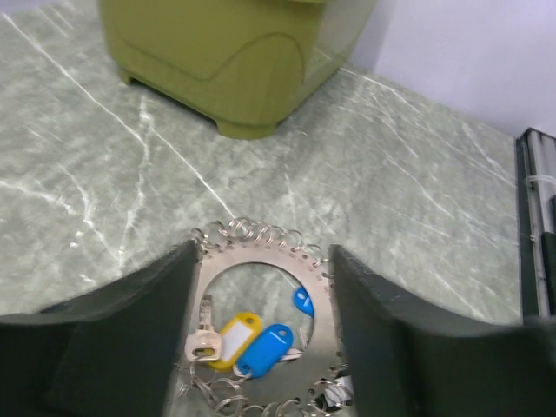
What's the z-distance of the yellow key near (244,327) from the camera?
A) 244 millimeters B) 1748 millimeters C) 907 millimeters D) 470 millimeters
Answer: A
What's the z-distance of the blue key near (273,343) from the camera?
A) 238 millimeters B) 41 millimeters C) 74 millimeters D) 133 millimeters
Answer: A
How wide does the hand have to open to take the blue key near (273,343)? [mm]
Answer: 21 millimeters.
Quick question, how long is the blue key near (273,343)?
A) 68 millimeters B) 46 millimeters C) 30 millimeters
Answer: B
